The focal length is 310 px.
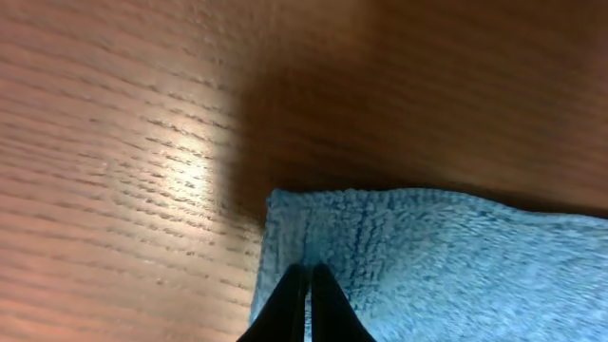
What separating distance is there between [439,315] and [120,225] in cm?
10.7

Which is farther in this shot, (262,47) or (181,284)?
(181,284)

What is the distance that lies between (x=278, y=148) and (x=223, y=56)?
27mm

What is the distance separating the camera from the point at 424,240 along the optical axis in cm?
9.2

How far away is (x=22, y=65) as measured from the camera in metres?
0.074

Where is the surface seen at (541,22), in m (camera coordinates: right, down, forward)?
(0.056, -0.036, 0.073)

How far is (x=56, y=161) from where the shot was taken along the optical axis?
0.274 ft

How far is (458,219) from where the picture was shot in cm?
9.0

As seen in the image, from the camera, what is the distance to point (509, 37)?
0.243 feet

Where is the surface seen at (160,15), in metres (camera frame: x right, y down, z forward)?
(-0.034, -0.036, 0.071)

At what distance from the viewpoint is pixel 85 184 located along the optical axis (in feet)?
0.282

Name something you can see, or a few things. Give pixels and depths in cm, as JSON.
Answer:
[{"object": "cloth", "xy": [428, 256], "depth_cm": 9.5}]

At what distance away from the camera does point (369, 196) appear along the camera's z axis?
87 millimetres

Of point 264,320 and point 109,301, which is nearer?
point 264,320

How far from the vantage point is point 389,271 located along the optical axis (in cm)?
9.6

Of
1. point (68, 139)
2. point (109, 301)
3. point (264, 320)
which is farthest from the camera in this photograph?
point (109, 301)

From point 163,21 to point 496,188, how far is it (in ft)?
0.324

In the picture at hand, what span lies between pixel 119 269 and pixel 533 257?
0.427ft
